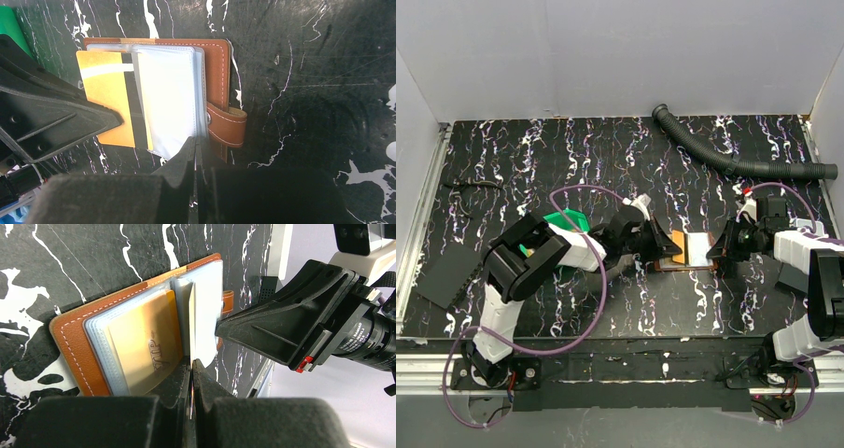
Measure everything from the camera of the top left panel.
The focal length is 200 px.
how far ahead of the gripper tips is the orange credit card at pixel (105,93) along its axis
[a] 71mm
[b] 138mm
[c] 36mm
[d] 19mm
Answer:
[c]
Along the gripper's pointing direction, how far is the fingertip plane from the brown leather card holder at pixel (216,70)?
[a] 18mm
[b] 79mm
[c] 38mm
[d] 165mm
Answer:
[a]
Should the jaws be shifted right to match up with the orange credit card at pixel (105,93)?
[a] Yes
[b] No
Answer:
[b]
Camera view: the brown leather card holder at pixel (216,70) left or right of the gripper?
[a] right
[b] left
Answer:
[a]
